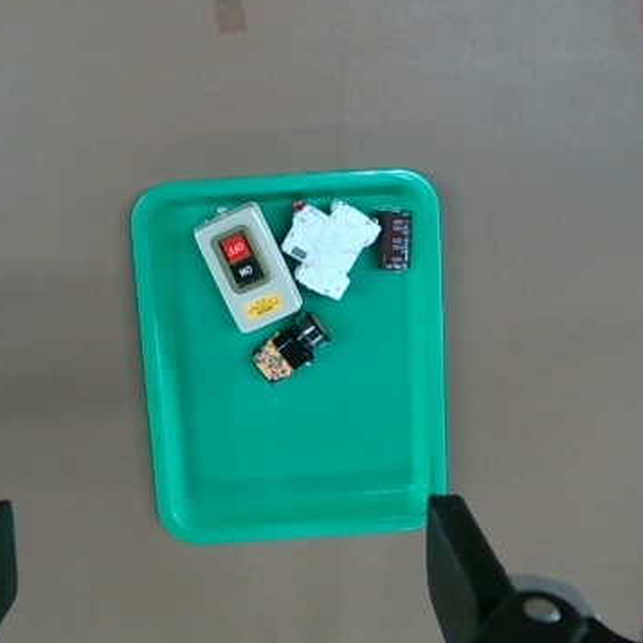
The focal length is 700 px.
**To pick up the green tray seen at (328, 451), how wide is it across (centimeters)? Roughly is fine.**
26 centimeters

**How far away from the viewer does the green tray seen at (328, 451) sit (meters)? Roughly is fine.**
0.65 meters

